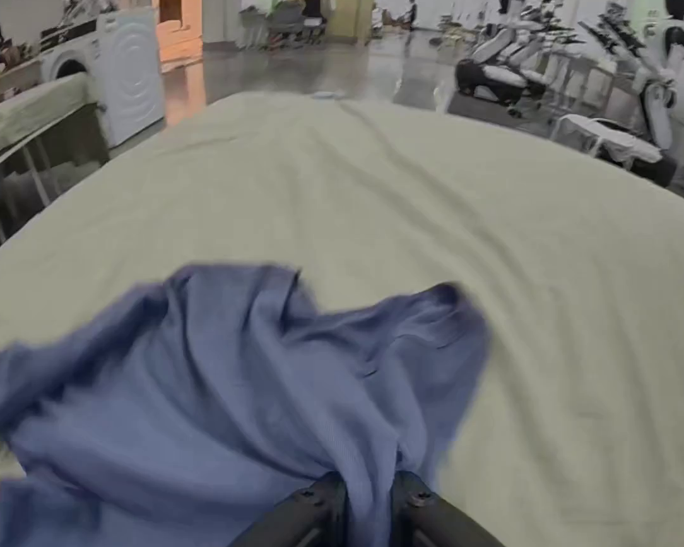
### I need the depth offset of the surface at column 284, row 20 relative to the surface at column 236, row 186, please. Measure in cm.
512 centimetres

### I need the depth offset of the surface at column 438, row 82 relative to the surface at column 608, row 272, please. Measure in cm.
357 centimetres

### I need the depth offset of the surface at column 349, row 40 relative to the surface at column 522, row 40, please. Measure in cm.
298 centimetres

### Estimate the camera's range to the surface at column 538, row 41. Measure in cm.
361 centimetres

### What is the direct line distance between the surface at column 608, row 272 and the surface at column 522, row 40? Measure in cm.
507 centimetres

### Next, the distance between the surface at column 538, row 41 and the surface at column 284, row 20. Measure in cm.
434 centimetres

### need distance the surface at column 236, row 186 to the surface at column 438, row 82
Measure in cm.
432 centimetres

